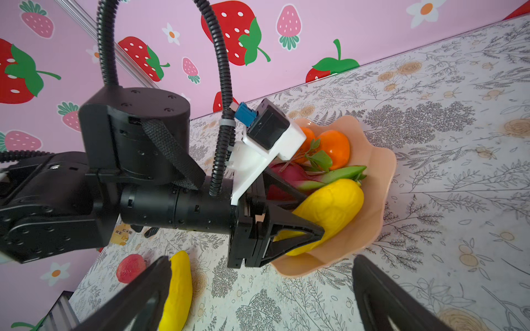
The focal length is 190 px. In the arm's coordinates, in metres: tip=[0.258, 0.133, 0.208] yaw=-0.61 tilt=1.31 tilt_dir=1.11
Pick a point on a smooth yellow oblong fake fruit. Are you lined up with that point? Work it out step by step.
Smooth yellow oblong fake fruit: at (334, 203)
Where the gripper would land if lowered straight down: (344, 320)
Gap right in the image ≈ 0.035 m (as if seen from straight overhead; perspective puts the point's pixel left of the landing spot)
Gap up in the image ≈ 0.086 m
Image right, in the arm's axes = (cos(yaw), sin(yaw)) = (cos(-0.61), sin(-0.61)) = (0.820, -0.573)
Image up, in the arm's axes = (-sin(yaw), cos(yaw)) = (0.573, 0.820)
Move = gap right × image right + gap up × image up = 0.035 × (0.820, -0.573) + 0.086 × (0.573, 0.820) = (0.078, 0.050) m
Target = tip + move = (0.258, 0.133) + (0.078, 0.050) = (0.336, 0.183) m
Distance to move = √(0.078² + 0.050²) = 0.093 m
Lined up (within 0.02 m)? 0.093 ≥ 0.02, so no
